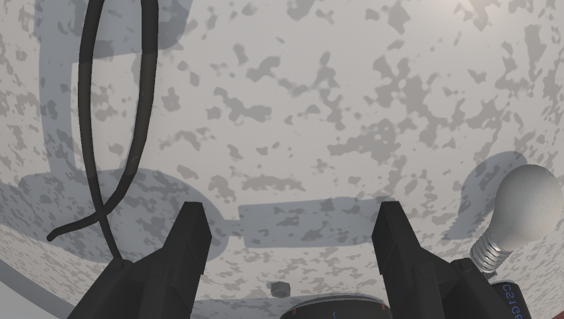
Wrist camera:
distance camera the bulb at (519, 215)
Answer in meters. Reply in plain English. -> The scene depth at the bulb at (519, 215) is 0.074 meters.
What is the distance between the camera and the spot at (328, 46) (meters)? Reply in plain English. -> The camera sees the spot at (328, 46) at a depth of 0.070 meters.
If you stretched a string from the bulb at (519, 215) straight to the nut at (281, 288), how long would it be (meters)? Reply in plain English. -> The estimated distance from the nut at (281, 288) to the bulb at (519, 215) is 0.113 meters.
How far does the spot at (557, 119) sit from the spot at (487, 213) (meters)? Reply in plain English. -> The spot at (487, 213) and the spot at (557, 119) are 0.053 meters apart.
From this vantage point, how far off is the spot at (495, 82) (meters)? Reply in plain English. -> The spot at (495, 82) sits 0.070 meters from the camera.
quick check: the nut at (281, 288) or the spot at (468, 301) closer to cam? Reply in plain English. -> Of the nut at (281, 288) and the spot at (468, 301), the lower depth value goes to the spot at (468, 301).
